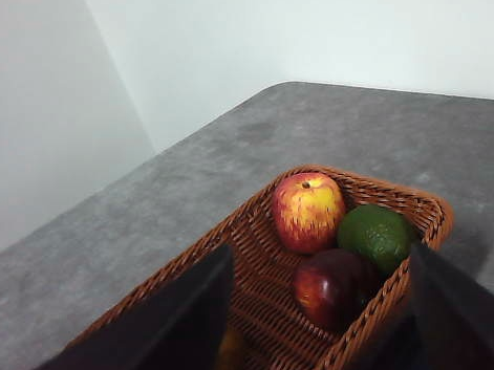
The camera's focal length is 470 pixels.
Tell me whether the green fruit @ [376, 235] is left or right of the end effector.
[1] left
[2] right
2
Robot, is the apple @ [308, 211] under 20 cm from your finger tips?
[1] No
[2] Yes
1
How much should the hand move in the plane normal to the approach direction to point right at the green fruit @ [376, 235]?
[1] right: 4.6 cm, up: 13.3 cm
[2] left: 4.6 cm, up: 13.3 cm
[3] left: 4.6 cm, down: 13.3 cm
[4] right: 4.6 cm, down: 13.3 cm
4
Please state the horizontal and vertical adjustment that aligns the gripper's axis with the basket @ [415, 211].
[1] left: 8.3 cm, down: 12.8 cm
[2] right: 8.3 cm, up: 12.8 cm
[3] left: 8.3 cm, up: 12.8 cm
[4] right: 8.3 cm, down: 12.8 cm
4
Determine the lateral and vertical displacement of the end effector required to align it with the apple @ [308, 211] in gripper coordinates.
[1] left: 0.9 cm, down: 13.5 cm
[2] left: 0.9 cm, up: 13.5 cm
1
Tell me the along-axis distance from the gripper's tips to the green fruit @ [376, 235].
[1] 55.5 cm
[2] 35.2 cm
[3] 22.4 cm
3
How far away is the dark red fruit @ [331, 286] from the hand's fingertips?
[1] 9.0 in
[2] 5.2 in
1
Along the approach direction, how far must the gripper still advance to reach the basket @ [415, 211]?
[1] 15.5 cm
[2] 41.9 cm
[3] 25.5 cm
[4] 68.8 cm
3
